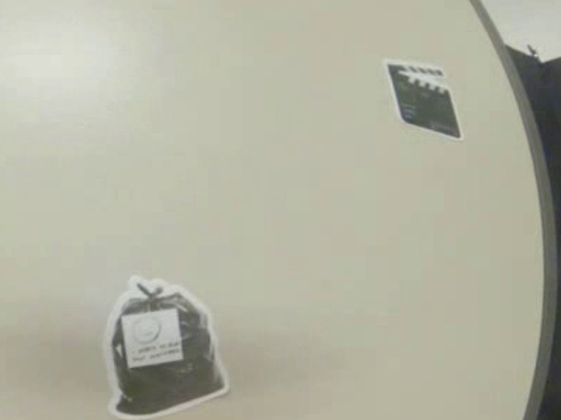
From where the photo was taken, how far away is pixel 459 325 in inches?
7.38

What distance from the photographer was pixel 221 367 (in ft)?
0.483

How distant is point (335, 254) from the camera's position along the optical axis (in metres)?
0.175

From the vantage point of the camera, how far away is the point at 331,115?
0.195 meters

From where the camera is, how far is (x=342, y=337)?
0.166m
